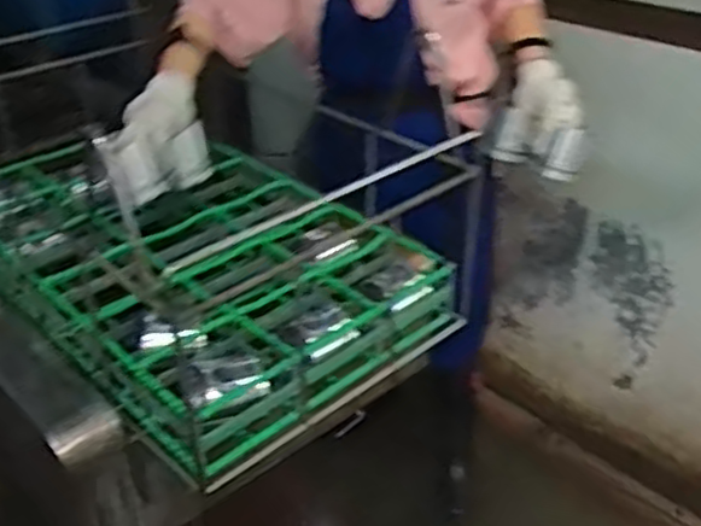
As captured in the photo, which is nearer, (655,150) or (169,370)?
(169,370)

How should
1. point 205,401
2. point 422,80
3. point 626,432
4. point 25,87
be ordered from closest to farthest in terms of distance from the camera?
1. point 205,401
2. point 422,80
3. point 626,432
4. point 25,87

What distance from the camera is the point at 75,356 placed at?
116.2 centimetres

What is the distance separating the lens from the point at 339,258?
1244 mm

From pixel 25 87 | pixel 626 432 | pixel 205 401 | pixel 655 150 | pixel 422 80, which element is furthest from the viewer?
pixel 25 87

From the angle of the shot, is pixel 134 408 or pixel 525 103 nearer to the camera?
pixel 134 408

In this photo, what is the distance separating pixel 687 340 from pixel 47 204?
49.41 inches

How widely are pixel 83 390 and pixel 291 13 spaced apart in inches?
26.83

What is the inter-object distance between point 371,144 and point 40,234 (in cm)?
55.6

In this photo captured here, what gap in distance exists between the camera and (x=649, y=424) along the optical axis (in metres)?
1.749

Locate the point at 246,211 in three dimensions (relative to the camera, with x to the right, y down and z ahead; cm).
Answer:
(-17.8, -8.8, 138.3)

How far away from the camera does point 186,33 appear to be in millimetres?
1319

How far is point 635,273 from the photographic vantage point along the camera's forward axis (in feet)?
5.354

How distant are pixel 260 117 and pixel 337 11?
420mm

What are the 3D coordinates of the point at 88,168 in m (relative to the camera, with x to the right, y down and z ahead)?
(-0.492, -0.178, 1.519)

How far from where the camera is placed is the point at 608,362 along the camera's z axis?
1.771m

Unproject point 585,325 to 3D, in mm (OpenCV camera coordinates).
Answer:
(520, 137, 1774)

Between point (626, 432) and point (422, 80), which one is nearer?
point (422, 80)

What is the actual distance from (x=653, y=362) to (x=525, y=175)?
1.567ft

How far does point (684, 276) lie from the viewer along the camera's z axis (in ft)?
5.125

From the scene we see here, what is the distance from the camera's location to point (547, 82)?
130.7cm

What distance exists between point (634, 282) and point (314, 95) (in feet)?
2.470

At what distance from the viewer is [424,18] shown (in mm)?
1269
